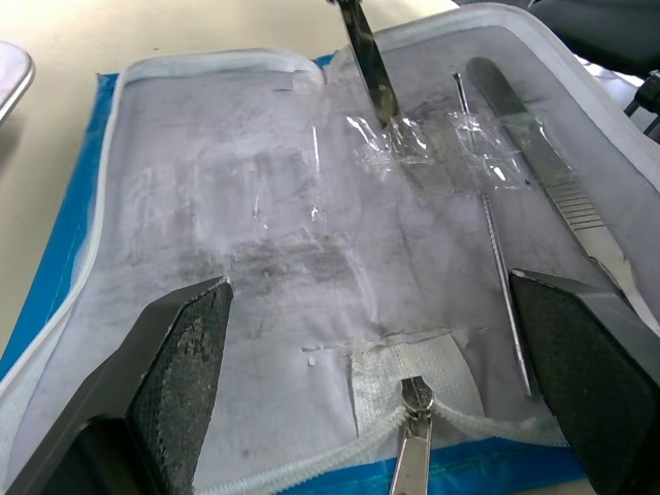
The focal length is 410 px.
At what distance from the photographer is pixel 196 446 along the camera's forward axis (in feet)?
0.24

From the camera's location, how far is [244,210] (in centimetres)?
12.3

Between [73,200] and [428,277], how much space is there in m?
0.12

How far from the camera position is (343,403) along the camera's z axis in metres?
0.09

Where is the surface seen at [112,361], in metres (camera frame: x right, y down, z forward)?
(-0.034, 0.018, 0.063)

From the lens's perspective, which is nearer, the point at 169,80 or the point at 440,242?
the point at 440,242

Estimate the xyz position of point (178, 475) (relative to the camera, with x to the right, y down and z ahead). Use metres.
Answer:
(-0.025, 0.038, 0.066)

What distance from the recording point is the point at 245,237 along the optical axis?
11.7cm

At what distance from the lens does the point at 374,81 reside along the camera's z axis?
14.0 cm

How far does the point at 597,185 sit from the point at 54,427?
0.449 ft

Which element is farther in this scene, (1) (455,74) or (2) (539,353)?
(1) (455,74)

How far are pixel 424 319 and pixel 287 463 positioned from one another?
45 millimetres

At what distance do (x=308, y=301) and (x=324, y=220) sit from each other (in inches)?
1.05

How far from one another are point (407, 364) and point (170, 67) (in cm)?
15.8

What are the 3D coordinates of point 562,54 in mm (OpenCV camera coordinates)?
(83, -70, 144)

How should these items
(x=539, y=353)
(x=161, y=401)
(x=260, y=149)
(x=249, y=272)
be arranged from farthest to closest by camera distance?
1. (x=260, y=149)
2. (x=249, y=272)
3. (x=539, y=353)
4. (x=161, y=401)

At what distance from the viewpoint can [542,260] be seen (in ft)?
0.34

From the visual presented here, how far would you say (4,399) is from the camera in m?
0.09

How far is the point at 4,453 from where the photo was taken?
80mm

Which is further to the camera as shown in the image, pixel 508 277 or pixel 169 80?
pixel 169 80

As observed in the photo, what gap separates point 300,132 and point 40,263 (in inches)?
3.55

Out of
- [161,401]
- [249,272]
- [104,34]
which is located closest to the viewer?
[161,401]

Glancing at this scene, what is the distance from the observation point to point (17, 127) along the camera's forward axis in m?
0.17
